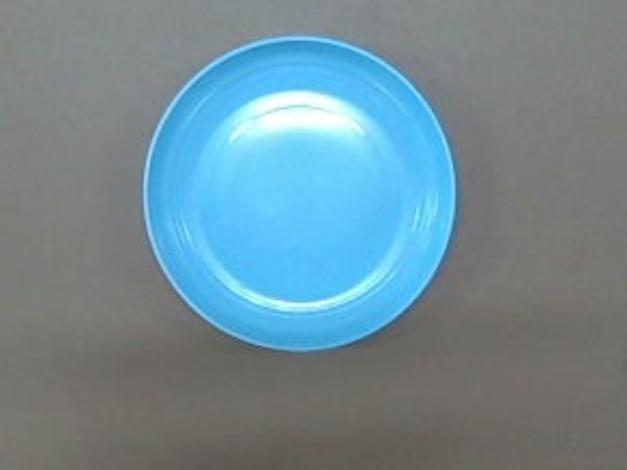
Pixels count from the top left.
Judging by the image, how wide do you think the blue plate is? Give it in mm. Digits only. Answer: 198
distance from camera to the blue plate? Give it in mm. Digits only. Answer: 542
